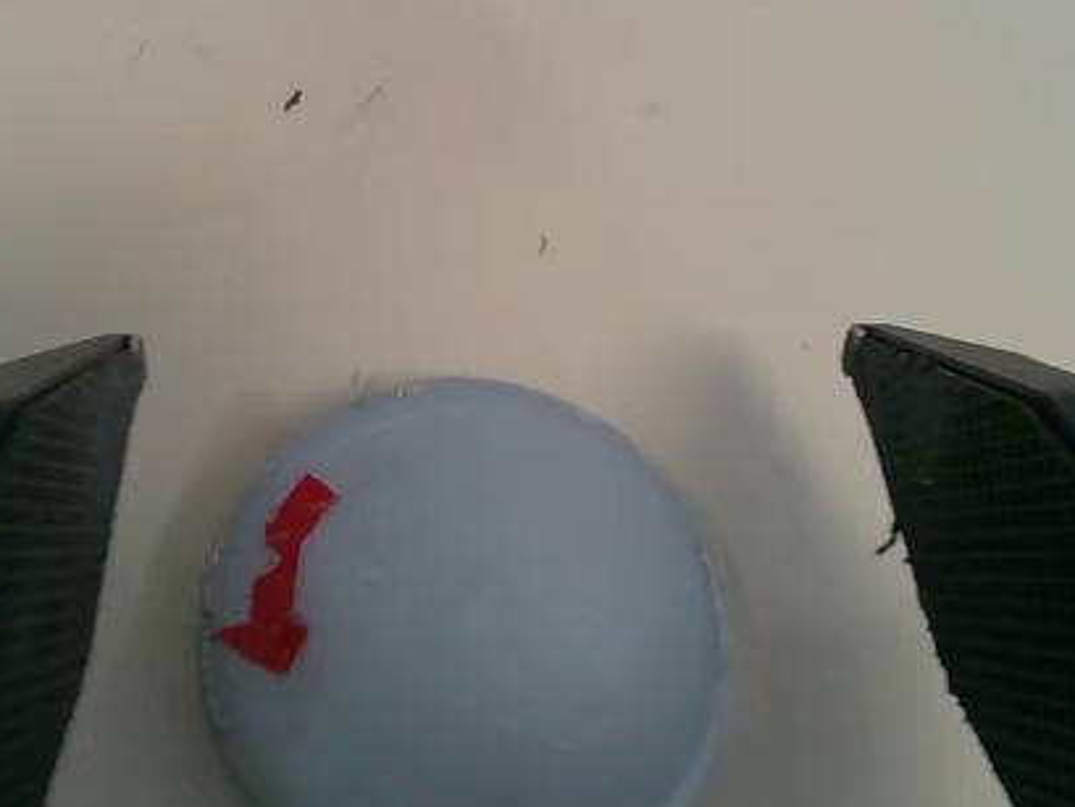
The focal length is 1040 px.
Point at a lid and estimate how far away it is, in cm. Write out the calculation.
Location: (474, 668)
Opposite edges: (201, 647), (724, 647)
Apparent span = 724 - 201 = 523 px
True span ≈ 4.5 cm
Depth = focal length × true span / apparent span = 1040 × 4.5 / 523 = 8.9 cm
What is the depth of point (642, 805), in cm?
8.2
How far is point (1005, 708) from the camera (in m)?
0.076
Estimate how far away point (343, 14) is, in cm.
15.3
